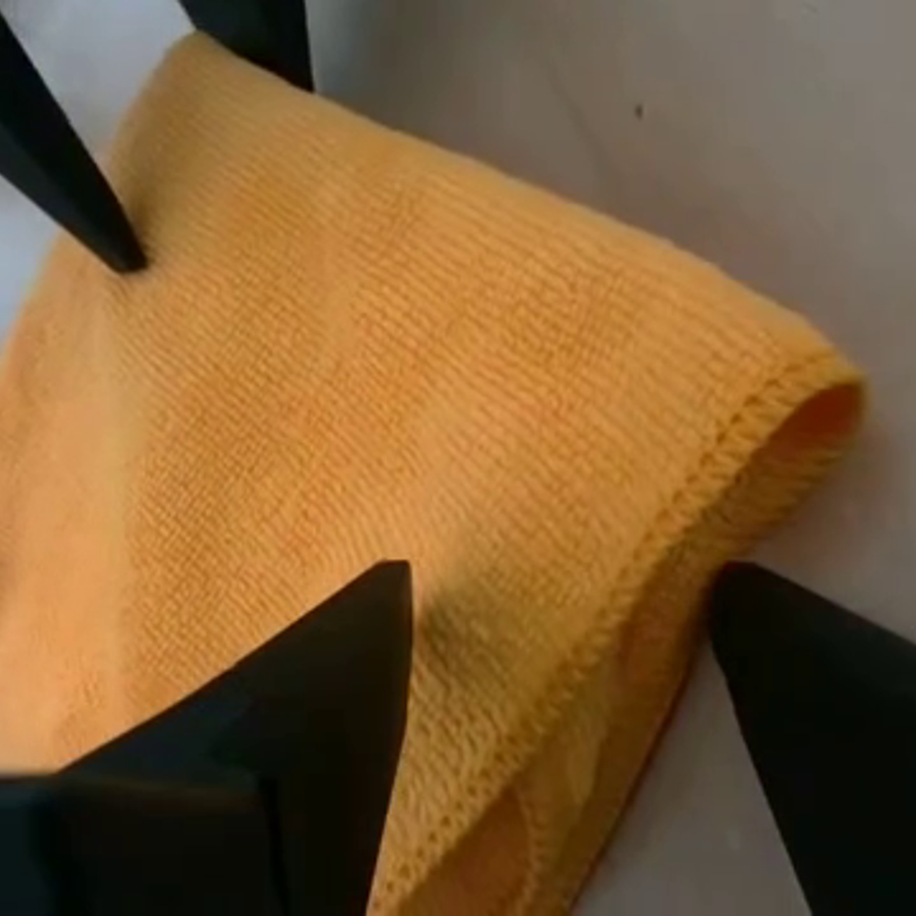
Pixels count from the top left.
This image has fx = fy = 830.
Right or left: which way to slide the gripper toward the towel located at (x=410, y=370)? Left, that's it.
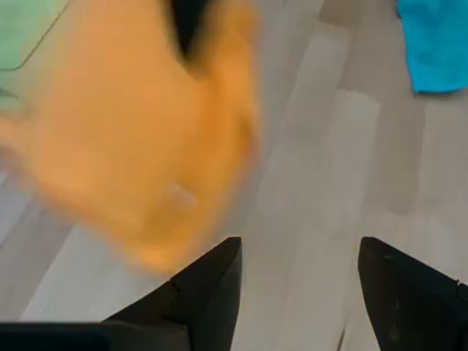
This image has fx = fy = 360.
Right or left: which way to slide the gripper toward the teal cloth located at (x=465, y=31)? Right, that's it.
